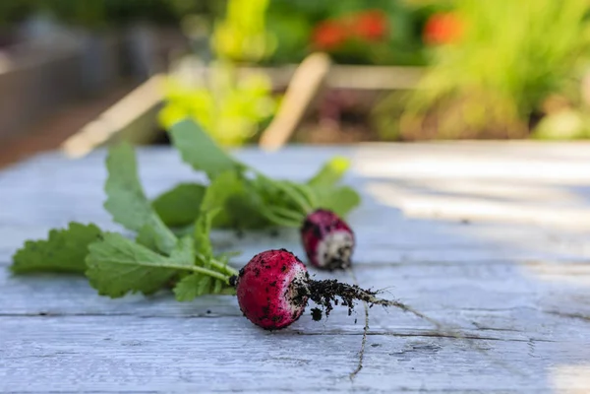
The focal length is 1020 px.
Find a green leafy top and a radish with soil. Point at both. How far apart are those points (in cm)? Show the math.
Green leafy top: pixel (129, 254), depth: about 42.3 cm
Radish with soil: pixel (292, 291), depth: about 40.3 cm
Difference in the image plane: about 6.9 cm
Depth difference = 42.3 - 40.3 = 2.0 cm
Distance = sqrt(difference in the image plane^2 + depth difference^2) = sqrt(6.9^2 + 2.0^2) = 7.2 cm
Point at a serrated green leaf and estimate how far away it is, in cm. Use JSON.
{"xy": [133, 198], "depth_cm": 45.4}
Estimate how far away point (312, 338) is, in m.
0.404
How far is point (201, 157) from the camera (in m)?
0.478
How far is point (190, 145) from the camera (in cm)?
47.7
